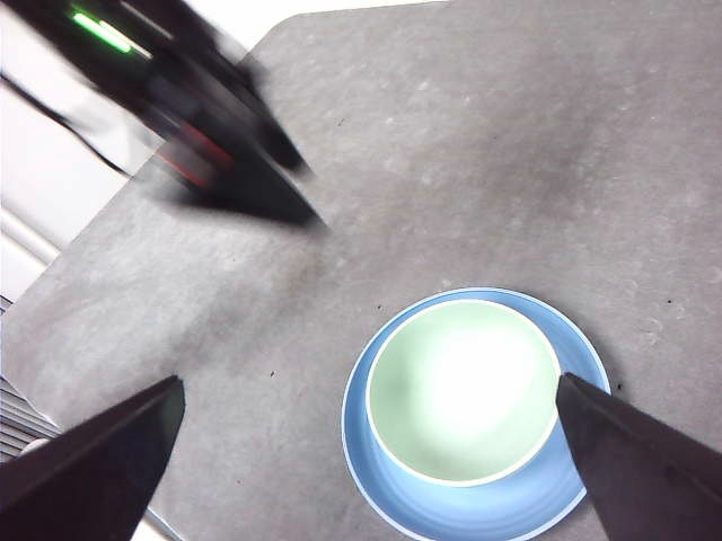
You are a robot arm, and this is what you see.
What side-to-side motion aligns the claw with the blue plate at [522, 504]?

102 millimetres to the right.

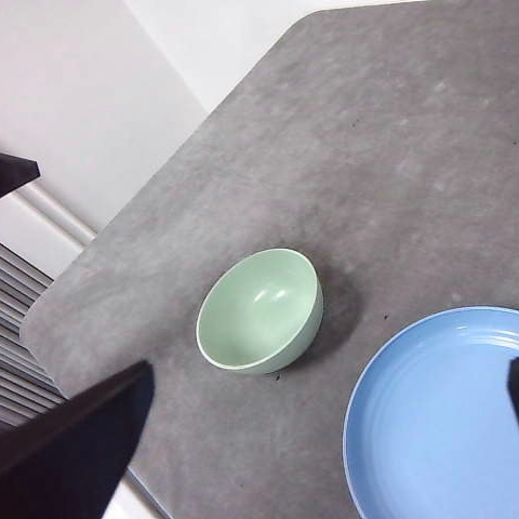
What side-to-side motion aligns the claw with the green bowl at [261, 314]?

77 millimetres to the left.

